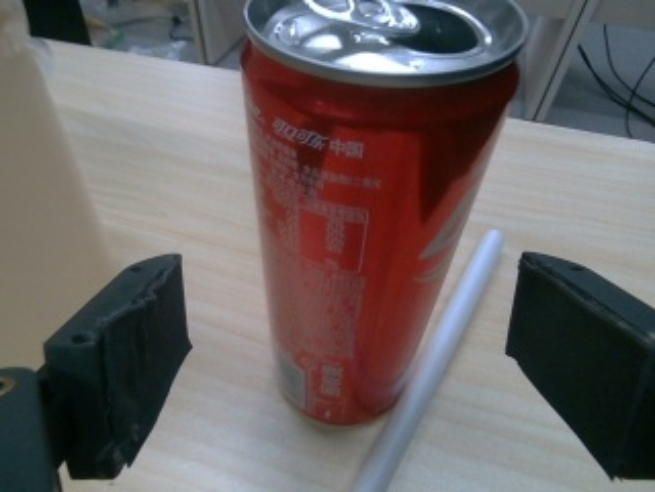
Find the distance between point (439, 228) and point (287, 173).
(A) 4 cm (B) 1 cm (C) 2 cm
(A)
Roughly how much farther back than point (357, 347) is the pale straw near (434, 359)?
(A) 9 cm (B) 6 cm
(B)
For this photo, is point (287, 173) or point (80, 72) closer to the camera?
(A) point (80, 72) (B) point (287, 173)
(B)
